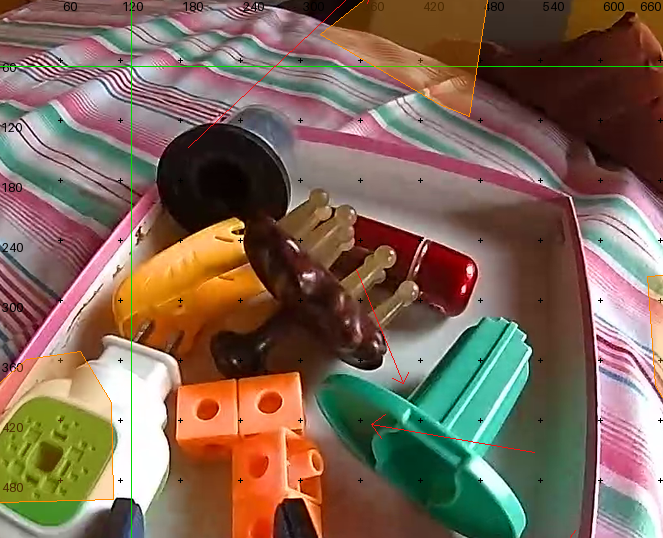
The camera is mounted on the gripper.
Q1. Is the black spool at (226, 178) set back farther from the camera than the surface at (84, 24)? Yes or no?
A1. no

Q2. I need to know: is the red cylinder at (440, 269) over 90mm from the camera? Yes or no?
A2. yes

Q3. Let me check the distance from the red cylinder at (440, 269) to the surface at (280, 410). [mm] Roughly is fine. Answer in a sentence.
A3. The Euclidean distance from the red cylinder at (440, 269) to the surface at (280, 410) measures 88mm.

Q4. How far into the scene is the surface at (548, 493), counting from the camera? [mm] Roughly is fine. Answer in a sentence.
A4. The range from the camera to the surface at (548, 493) is 154mm.

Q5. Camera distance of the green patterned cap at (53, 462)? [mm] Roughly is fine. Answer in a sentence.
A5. From the viewpoint of this photo, the green patterned cap at (53, 462) is 115mm away.

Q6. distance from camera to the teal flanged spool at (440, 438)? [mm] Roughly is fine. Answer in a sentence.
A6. The camera depth at the teal flanged spool at (440, 438) is 131mm.

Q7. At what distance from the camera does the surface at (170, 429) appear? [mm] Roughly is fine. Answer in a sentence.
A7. The estimated depth of the surface at (170, 429) from the camera is 155mm.

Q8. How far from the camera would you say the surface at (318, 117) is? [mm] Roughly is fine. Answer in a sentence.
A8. In camera coordinates, the surface at (318, 117) has a depth of 327mm.

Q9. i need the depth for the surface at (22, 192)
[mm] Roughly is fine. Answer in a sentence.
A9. The image puts the surface at (22, 192) at a depth of 271mm.

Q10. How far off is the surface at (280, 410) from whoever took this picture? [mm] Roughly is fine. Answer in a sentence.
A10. The camera is separated from the surface at (280, 410) by 148mm.

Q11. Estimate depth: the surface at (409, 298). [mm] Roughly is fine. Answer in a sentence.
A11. From where the picture was taken, the surface at (409, 298) is about 165mm away.

